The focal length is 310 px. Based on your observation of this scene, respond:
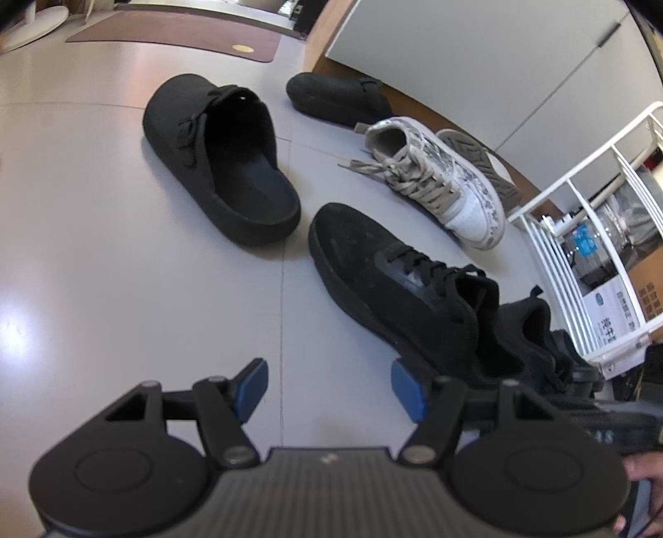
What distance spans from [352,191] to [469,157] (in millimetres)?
323

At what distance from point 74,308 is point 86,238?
2.91 inches

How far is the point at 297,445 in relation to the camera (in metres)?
0.228

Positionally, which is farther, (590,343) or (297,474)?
(590,343)

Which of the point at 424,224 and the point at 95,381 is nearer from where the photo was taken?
the point at 95,381

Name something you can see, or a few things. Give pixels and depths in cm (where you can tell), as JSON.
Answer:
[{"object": "white cabinet", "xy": [476, 54], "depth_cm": 43.2}, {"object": "white wire rack", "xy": [580, 257]}, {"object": "black clog", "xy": [219, 162], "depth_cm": 31.1}, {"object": "white patterned sneaker", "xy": [439, 182], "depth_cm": 43.2}, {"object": "brown mat", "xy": [174, 32]}]

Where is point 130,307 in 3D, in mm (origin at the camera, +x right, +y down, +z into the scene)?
(-165, 12, 219)

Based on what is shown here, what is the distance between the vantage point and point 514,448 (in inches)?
2.23

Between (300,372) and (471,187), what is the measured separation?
37.4 cm

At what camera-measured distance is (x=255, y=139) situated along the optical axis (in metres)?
0.315

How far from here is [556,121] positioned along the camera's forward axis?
52.8cm

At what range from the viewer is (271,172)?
0.319 metres

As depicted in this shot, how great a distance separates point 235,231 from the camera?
0.280 meters

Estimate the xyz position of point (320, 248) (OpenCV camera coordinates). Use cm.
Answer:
(-0.9, -4.4, 30.0)

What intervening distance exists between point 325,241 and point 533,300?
0.272m

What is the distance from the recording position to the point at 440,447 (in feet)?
0.205

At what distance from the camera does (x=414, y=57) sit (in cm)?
46.3

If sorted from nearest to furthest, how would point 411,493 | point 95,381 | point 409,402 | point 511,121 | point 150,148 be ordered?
point 411,493 < point 409,402 < point 95,381 < point 150,148 < point 511,121
